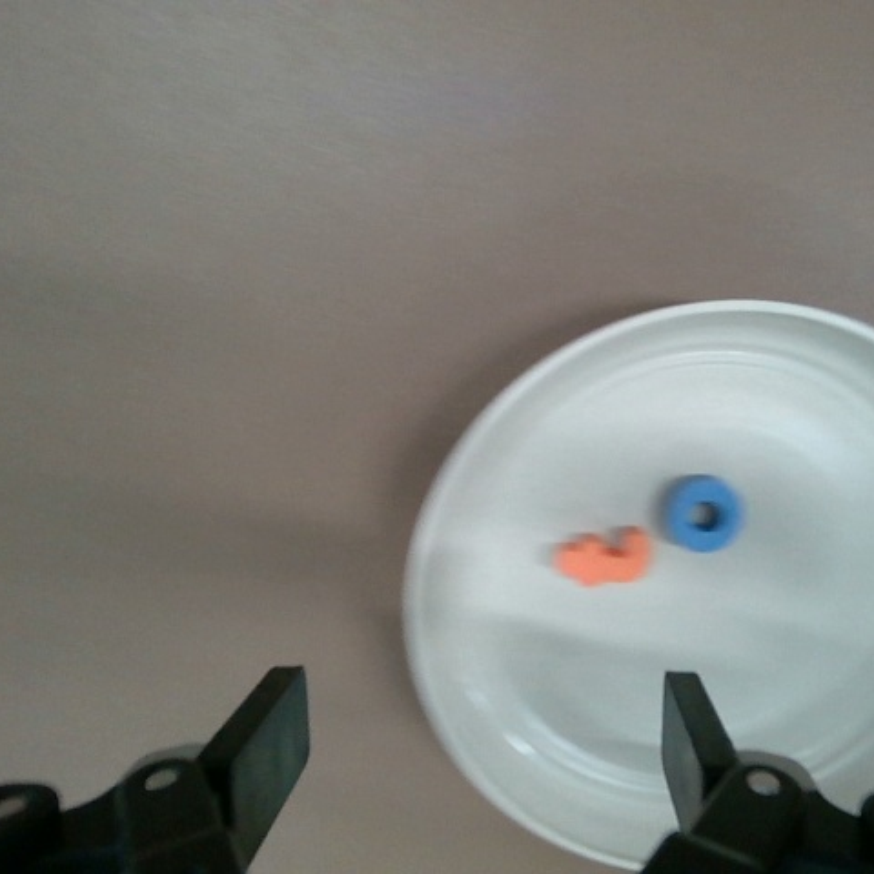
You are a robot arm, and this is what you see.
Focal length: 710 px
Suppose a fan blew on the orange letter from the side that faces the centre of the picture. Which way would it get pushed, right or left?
right
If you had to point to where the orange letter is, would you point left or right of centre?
right
